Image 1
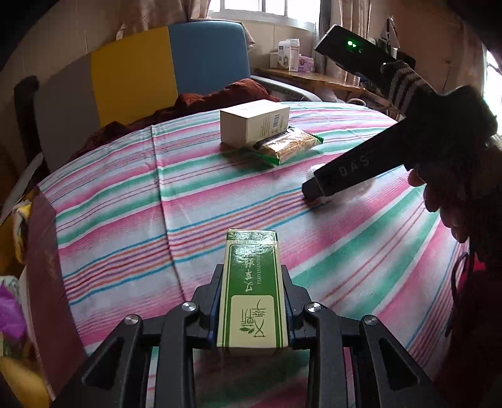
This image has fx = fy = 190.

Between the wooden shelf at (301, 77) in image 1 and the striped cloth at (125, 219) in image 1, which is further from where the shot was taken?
The wooden shelf.
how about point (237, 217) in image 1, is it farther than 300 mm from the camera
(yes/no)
No.
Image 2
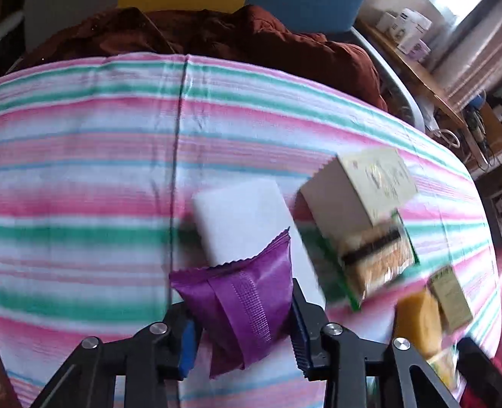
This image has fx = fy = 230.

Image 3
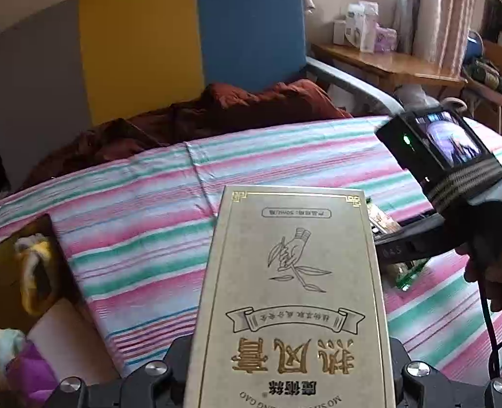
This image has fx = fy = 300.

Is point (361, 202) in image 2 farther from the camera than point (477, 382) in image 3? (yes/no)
No.
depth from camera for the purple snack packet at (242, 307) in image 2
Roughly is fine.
83 mm.
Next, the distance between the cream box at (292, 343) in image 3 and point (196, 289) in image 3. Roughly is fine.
196 mm.
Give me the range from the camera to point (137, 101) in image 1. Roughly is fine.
621 mm.
